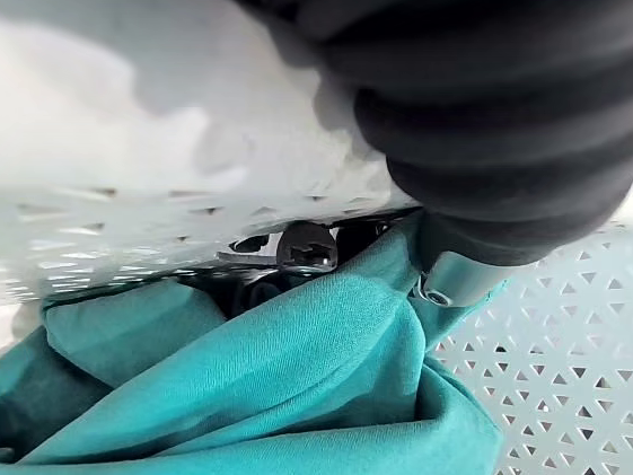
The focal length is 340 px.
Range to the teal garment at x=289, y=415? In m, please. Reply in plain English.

Along the camera's viewing axis, the teal garment at x=289, y=415 is 0.096 m out.

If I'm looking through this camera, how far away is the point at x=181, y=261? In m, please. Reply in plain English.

The z-distance from the camera to the point at x=181, y=261 is 0.107 m.

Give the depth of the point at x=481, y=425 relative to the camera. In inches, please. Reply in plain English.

In camera coordinates, the point at x=481, y=425 has a depth of 4.6 in.

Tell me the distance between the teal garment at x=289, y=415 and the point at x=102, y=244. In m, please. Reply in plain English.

Going straight from the teal garment at x=289, y=415 to the point at x=102, y=244 covers 0.066 m.

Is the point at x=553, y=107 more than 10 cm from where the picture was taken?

no

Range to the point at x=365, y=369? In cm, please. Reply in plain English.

From the lens, the point at x=365, y=369 is about 10.5 cm away.

